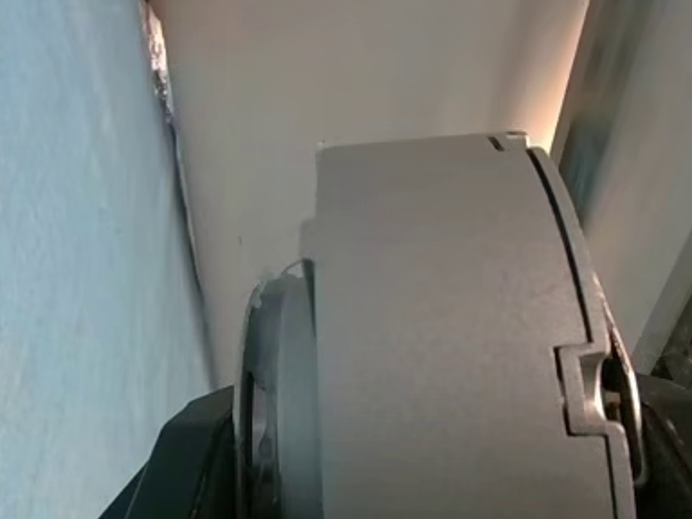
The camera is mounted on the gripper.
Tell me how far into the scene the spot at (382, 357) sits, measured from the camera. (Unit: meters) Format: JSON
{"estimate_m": 0.07}

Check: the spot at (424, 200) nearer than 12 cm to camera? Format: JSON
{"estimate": true}

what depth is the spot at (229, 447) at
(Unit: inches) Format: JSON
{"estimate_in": 3}

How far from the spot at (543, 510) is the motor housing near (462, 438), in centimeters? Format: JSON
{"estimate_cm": 1}

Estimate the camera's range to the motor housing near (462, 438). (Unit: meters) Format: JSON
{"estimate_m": 0.07}

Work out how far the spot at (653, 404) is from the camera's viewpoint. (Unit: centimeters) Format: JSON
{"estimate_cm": 8}

